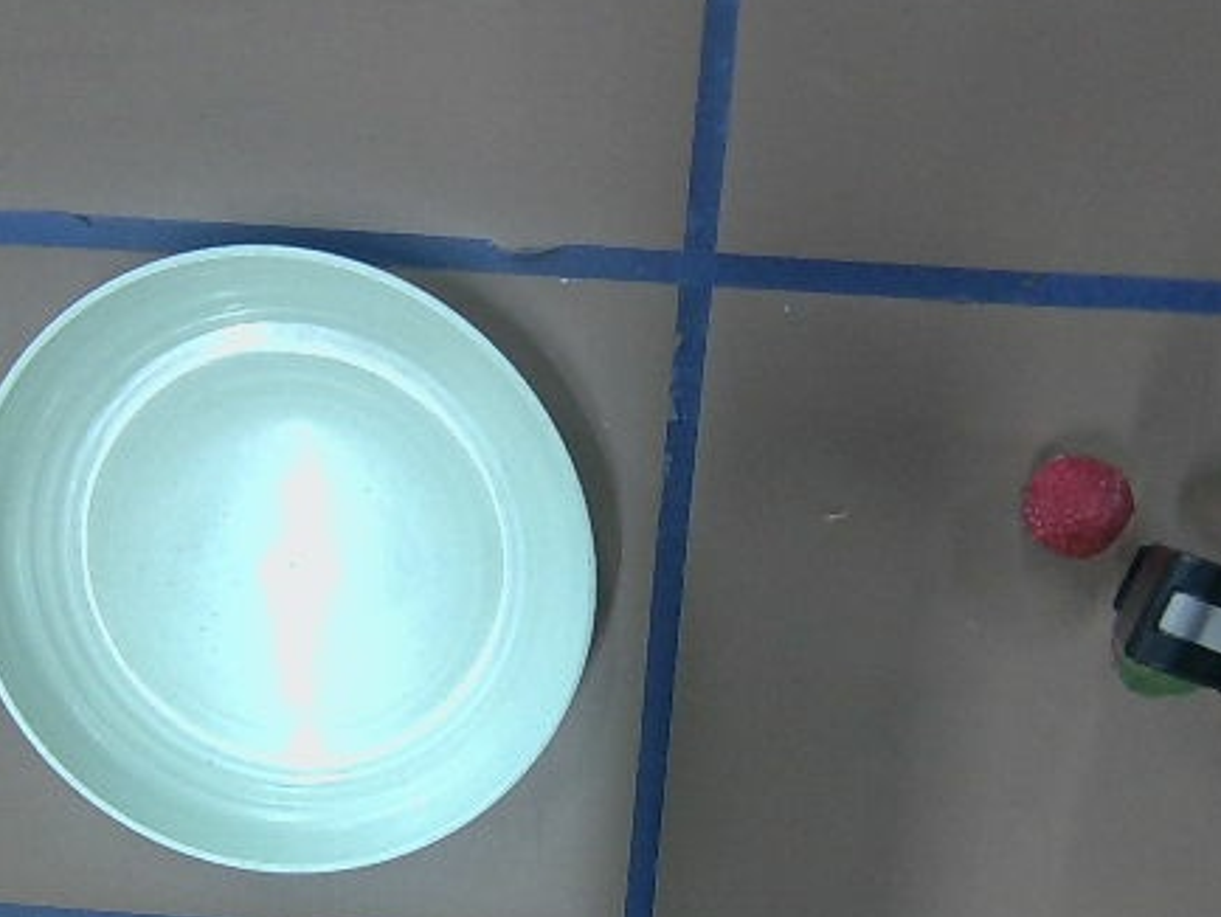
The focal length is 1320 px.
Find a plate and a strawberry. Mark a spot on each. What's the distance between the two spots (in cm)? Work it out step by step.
Plate: pixel (277, 535), depth ≈ 41.6 cm
Strawberry: pixel (1078, 499), depth ≈ 38.4 cm
Offset in the image plane ≈ 24.1 cm
Depth offset = 41.6 - 38.4 = 3.2 cm
Distance = √(offset in the image plane² + depth offset²) = √(24.1² + 3.2²) = 24.3 cm
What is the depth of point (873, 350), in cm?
40.0
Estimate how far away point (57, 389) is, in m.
0.40
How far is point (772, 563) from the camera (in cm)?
42.0
